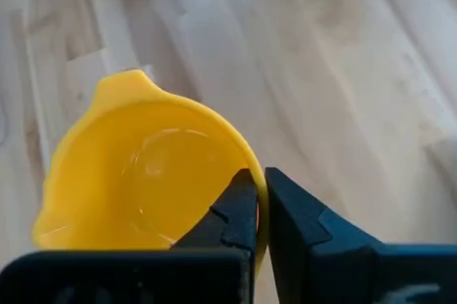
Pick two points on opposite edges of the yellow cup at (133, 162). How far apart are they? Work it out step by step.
Actual span ≈ 6.6 cm
Edge pixels: (53, 155), (263, 175)
Span in the image = √((263 − 53)² + (175 − 155)²) = 211 px
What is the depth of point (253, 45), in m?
0.348
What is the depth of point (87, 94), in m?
0.348
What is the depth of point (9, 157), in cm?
33.3
